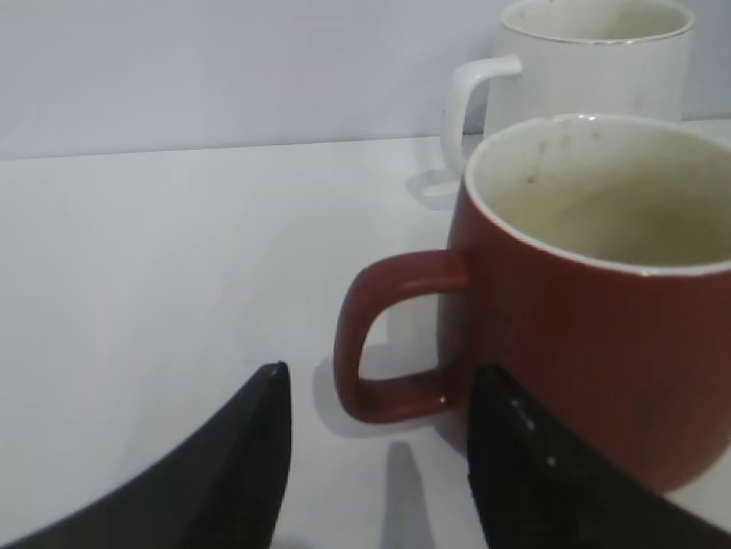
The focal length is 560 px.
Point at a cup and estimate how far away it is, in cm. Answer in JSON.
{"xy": [569, 56], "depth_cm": 22.5}
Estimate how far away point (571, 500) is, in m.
0.071
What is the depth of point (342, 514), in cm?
15.7
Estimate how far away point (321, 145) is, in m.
0.343
